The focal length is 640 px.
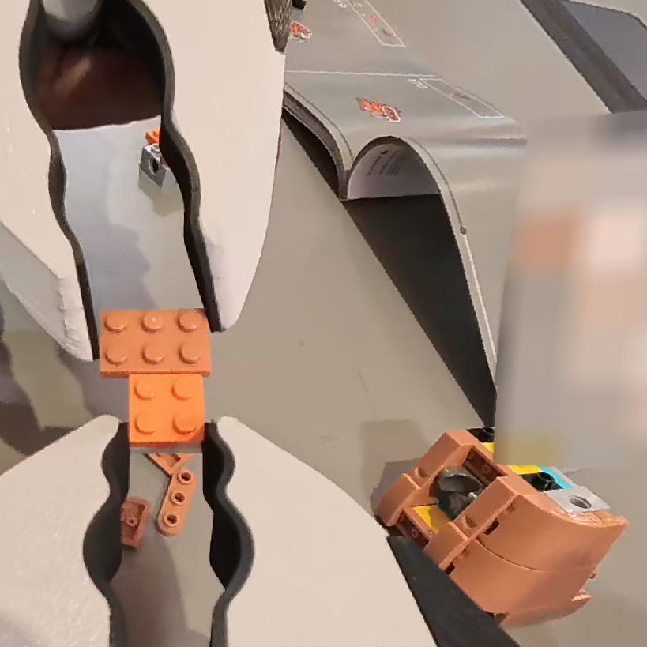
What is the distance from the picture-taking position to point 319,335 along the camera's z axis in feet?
0.883

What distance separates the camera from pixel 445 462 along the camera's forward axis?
21.1 cm

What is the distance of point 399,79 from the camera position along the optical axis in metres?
0.429

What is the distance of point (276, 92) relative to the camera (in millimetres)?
145

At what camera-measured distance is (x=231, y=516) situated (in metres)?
0.094
